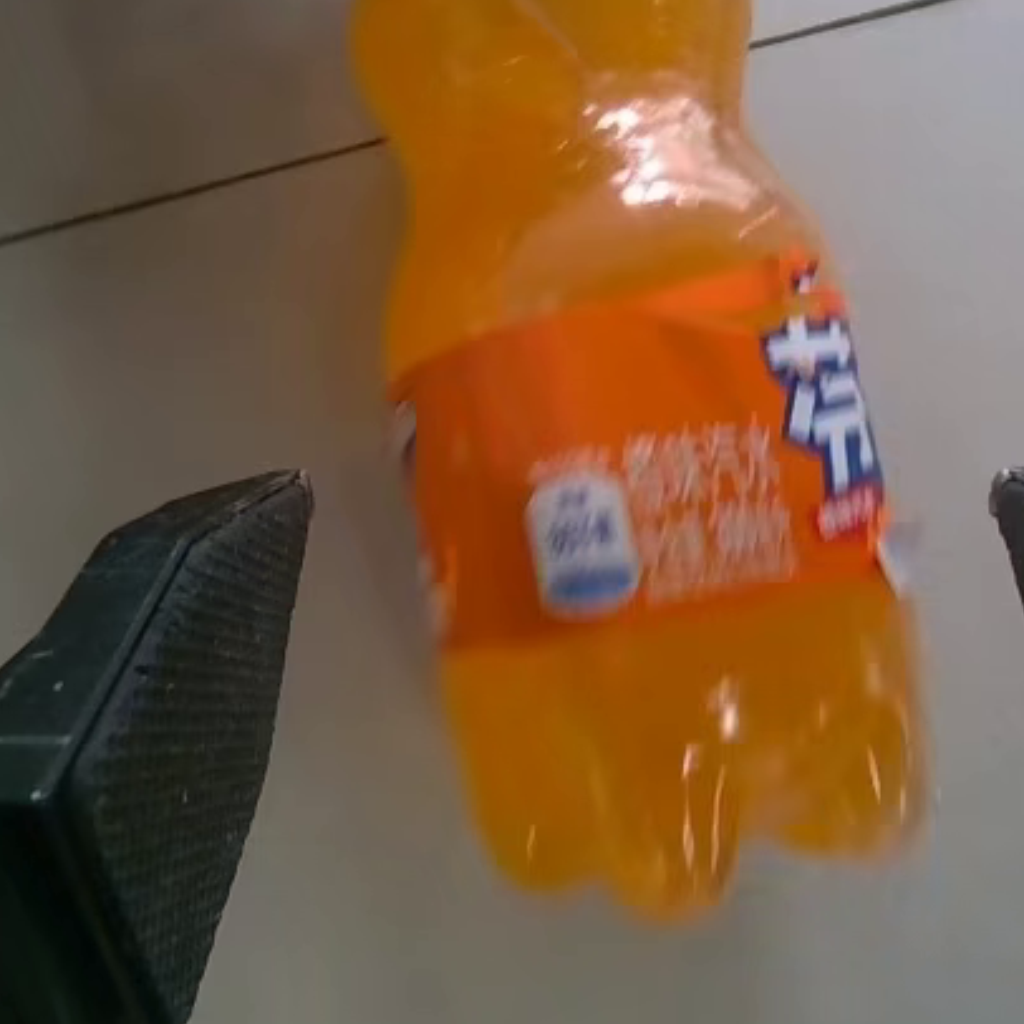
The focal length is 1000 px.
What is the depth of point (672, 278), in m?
0.12
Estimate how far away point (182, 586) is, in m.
0.07
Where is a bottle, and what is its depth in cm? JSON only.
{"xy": [674, 631], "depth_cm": 11.1}
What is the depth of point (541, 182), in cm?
11.7
